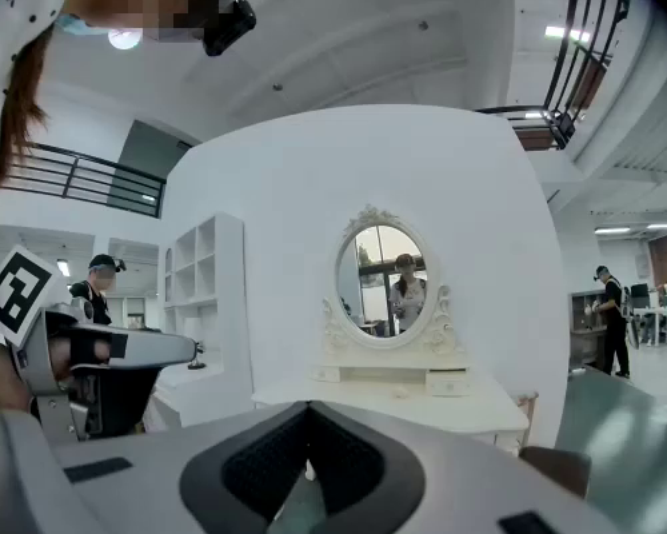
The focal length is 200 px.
1. Is the distance from the camera to the point at column 367, row 147 greater than the distance to the table at column 412, row 403? Reply YES or NO.
YES
2. distance from the table at column 412, row 403 to the point at column 347, row 151 in centimeters?
135
3. How distant is the point at column 242, row 220 from the point at column 286, row 269 in centimeters?
64
